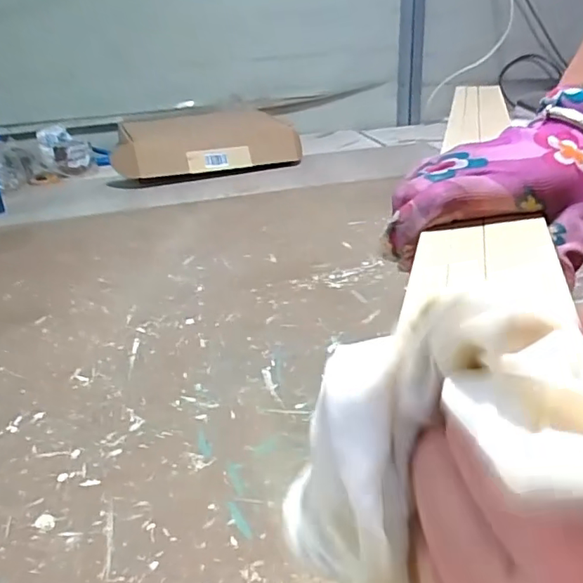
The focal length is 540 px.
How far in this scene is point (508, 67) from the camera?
1.62 meters

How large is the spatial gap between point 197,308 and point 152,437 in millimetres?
229

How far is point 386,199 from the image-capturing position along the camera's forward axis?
3.326 ft

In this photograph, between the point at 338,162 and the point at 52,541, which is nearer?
the point at 52,541

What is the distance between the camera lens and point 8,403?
0.50 meters

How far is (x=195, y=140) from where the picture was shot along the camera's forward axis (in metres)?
1.23

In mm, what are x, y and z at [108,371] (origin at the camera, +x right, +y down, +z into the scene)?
(-184, 80, 537)

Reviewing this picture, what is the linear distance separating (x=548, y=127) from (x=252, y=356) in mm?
341

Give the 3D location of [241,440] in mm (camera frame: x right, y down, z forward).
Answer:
(-41, 121, 434)

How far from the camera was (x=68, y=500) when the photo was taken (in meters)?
0.39

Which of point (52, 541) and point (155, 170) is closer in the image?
point (52, 541)

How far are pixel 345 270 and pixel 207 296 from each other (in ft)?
0.62

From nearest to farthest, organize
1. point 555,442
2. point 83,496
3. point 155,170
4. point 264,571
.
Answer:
point 555,442, point 264,571, point 83,496, point 155,170

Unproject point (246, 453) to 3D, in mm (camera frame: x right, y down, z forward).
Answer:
(-35, 127, 420)

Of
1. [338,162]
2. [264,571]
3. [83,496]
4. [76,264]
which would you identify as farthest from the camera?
[338,162]

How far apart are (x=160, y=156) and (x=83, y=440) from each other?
2.838ft

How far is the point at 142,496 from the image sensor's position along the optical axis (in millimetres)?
386

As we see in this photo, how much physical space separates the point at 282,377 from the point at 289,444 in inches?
3.65

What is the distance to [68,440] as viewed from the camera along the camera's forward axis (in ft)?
1.47

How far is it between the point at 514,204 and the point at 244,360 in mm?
329

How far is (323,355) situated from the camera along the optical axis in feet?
1.80

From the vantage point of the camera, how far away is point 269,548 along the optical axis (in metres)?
0.34
